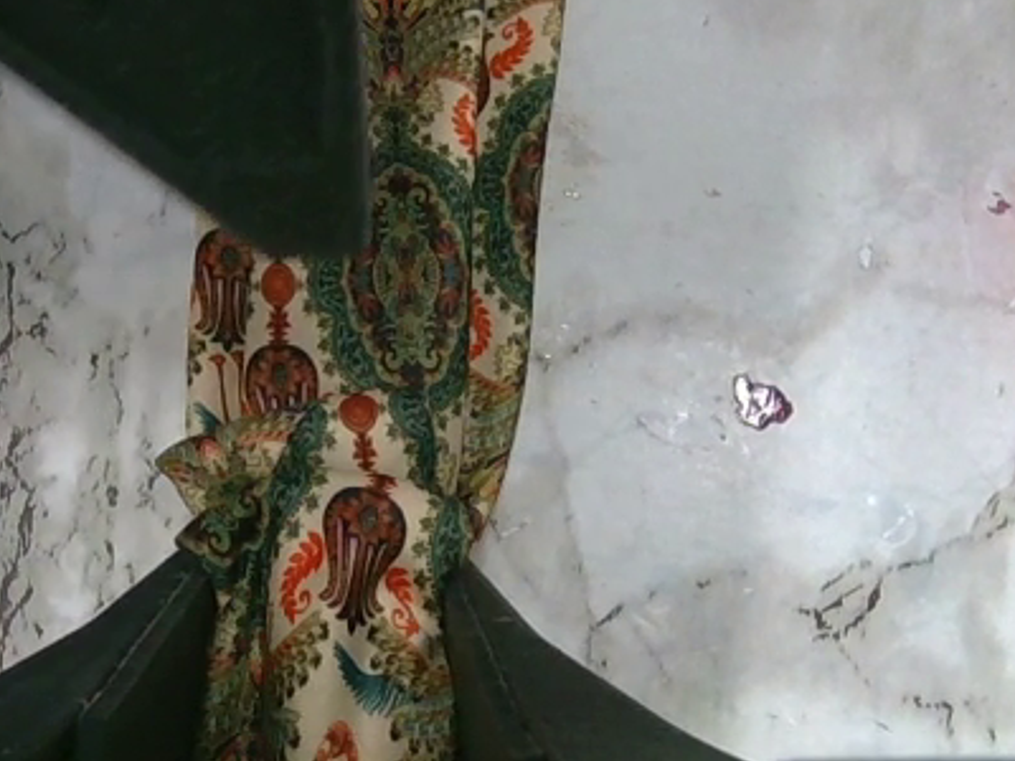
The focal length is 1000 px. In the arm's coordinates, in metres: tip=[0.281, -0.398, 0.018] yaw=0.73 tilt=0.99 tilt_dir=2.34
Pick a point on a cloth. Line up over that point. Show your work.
Cloth: pixel (353, 384)
Spot straight below the gripper: (322, 583)
Offset right in the picture ≈ 0.005 m
Offset up in the picture ≈ 0.028 m
Picture right, in the arm's axes = (cos(yaw), sin(yaw)) = (cos(0.73), sin(0.73)) = (0.745, 0.667)
Picture up, in the arm's axes = (-sin(yaw), cos(yaw)) = (-0.667, 0.745)
Move = offset right · picture right + offset up · picture up = 0.005 · (0.745, 0.667) + 0.028 · (-0.667, 0.745) = (-0.015, 0.024) m
Goal = tip + move = (0.281, -0.398) + (-0.015, 0.024) = (0.266, -0.374) m
Distance to move = √((-0.015)² + 0.024²) = 0.028 m
Lined up before the move (within 0.02 m)? 0.028 ≥ 0.02, so no
